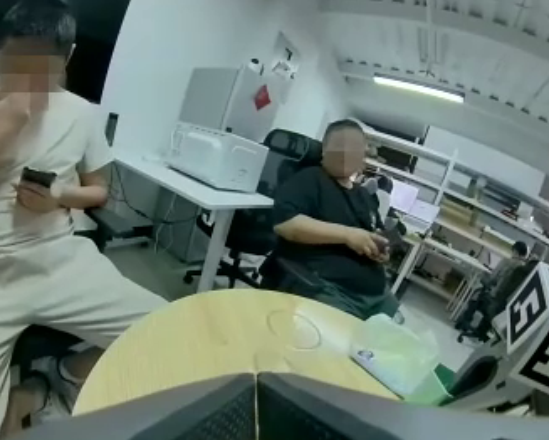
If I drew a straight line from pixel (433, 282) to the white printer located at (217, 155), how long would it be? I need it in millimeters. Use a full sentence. The segment joining pixel (433, 282) and the white printer located at (217, 155) has a length of 5498 millimeters.
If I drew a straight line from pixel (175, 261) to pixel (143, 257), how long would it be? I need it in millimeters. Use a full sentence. The segment joining pixel (175, 261) and pixel (143, 257) has a length of 326 millimeters.
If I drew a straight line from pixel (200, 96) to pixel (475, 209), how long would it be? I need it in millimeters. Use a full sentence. The segment joining pixel (200, 96) and pixel (475, 209) has a length of 4996 millimeters.
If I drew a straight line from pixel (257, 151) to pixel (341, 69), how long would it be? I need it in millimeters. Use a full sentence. The segment joining pixel (257, 151) and pixel (341, 69) has a length of 5112 millimeters.
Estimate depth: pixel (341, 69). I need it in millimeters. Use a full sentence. From where the picture was taken, pixel (341, 69) is about 5226 millimeters away.
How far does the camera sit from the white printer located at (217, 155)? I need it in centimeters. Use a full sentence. In this image, the depth of the white printer located at (217, 155) is roughly 125 centimeters.
